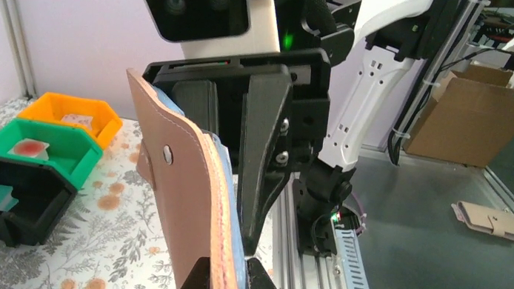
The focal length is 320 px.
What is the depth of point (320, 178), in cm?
55.9
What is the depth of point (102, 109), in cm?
74.3
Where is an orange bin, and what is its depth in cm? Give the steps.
Pixel: (55, 105)
Edge pixels: (37, 100), (117, 131)
Apparent size = sqrt((117 - 37)^2 + (131 - 100)^2) = 86 px
Actual size ≈ 18.6 cm
Distance = focal length * actual size / apparent size = 320 * 18.6 / 86 = 69.2 cm
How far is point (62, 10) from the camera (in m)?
0.77
